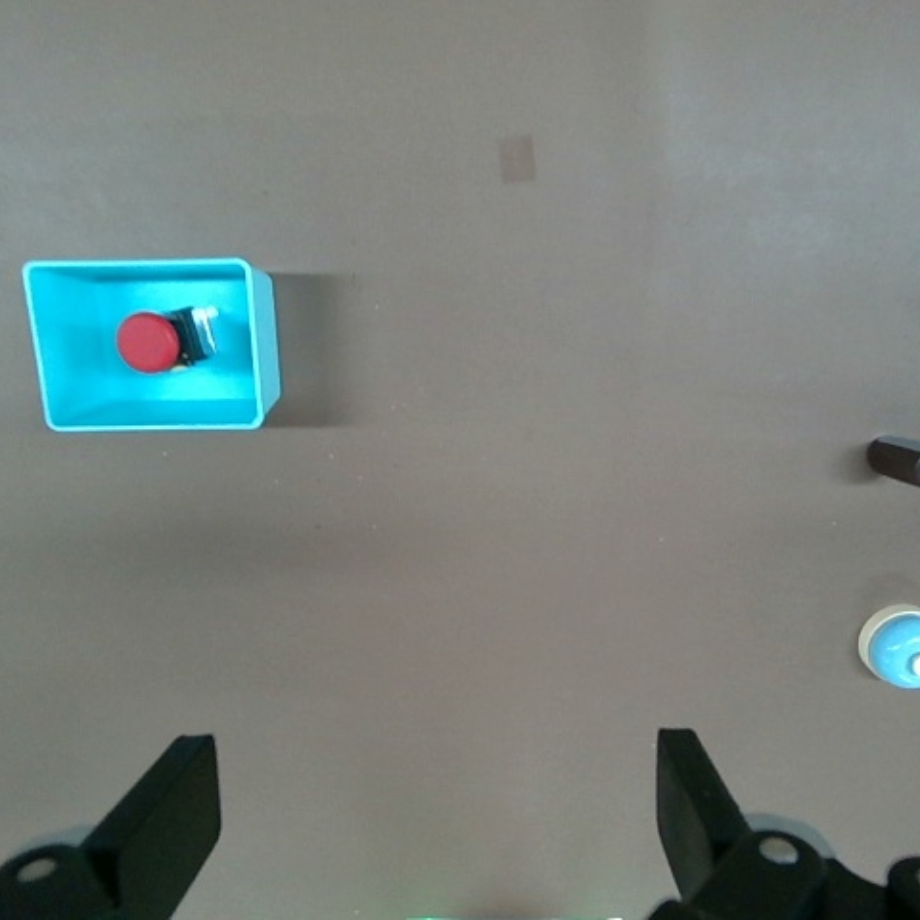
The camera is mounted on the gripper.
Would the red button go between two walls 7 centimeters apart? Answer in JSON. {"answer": true}
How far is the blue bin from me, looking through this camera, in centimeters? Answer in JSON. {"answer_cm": 50.9}
